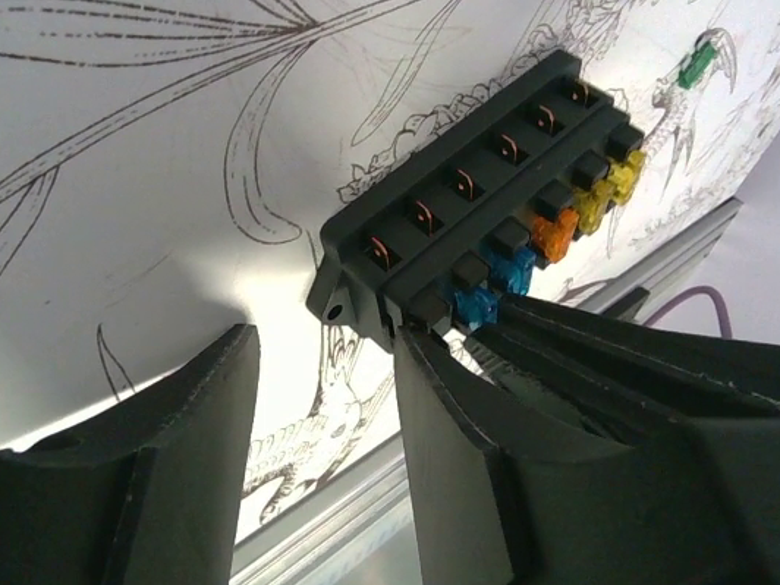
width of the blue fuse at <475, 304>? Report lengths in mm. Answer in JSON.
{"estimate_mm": 10}
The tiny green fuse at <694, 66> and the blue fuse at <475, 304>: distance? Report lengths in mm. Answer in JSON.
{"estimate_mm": 180}
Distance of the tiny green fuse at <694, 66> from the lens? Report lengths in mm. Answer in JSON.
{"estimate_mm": 244}
